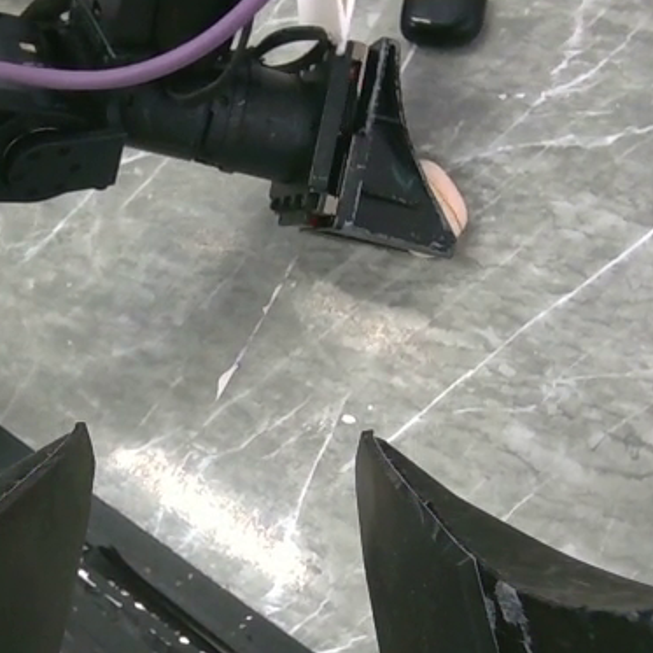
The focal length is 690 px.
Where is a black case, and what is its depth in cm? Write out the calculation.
Pixel: (443, 6)
Opposite edges: (401, 10), (485, 10)
Apparent span = 485 - 401 = 84 px
Physical span ~ 5.2 cm
Depth = focal length * physical span / apparent span = 690 * 5.2 / 84 = 42.7 cm
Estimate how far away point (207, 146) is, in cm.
34.9
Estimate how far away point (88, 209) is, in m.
0.523
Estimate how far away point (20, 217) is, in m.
0.544
